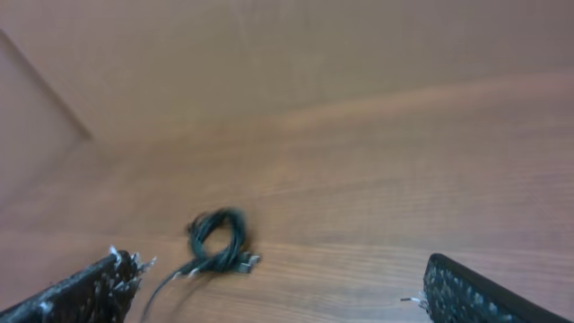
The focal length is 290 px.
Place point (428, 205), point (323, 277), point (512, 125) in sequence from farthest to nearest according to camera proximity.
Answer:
point (512, 125), point (428, 205), point (323, 277)

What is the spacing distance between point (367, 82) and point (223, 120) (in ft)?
1.222

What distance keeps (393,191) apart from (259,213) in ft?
0.684

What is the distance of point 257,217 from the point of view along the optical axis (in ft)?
1.530

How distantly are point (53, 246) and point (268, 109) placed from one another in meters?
0.547

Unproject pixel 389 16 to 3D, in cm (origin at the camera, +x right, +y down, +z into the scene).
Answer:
(19.1, -26.0, 52.5)

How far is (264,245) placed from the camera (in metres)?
0.422

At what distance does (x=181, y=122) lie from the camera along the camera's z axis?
32.90 inches

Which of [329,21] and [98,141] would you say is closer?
[329,21]

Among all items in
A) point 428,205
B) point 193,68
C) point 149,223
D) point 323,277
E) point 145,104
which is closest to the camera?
point 323,277

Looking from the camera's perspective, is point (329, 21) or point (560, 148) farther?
point (329, 21)

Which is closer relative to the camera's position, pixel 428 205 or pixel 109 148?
pixel 428 205

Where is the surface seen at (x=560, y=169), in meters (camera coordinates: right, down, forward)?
(0.347, 0.011, 0.363)

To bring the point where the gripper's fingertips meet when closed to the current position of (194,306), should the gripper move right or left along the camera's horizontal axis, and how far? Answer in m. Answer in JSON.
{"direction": "left", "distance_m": 0.119}

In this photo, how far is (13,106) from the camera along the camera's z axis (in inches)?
32.73

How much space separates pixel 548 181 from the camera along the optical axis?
35.6cm

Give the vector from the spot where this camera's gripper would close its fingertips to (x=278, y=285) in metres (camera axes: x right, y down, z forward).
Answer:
(-0.007, 0.124, 0.272)

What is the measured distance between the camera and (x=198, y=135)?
29.52 inches

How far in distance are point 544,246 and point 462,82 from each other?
36.1 centimetres

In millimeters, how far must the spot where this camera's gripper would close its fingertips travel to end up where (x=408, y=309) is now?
271

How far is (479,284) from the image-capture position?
72mm

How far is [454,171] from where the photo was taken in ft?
1.347

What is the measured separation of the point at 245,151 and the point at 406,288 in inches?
16.10

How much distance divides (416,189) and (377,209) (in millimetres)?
63

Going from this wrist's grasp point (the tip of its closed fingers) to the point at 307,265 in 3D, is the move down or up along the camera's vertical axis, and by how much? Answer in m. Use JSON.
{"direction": "down", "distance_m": 0.101}

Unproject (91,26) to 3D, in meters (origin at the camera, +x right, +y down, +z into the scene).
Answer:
(-0.472, -0.328, 0.706)

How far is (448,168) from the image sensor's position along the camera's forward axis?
419 mm
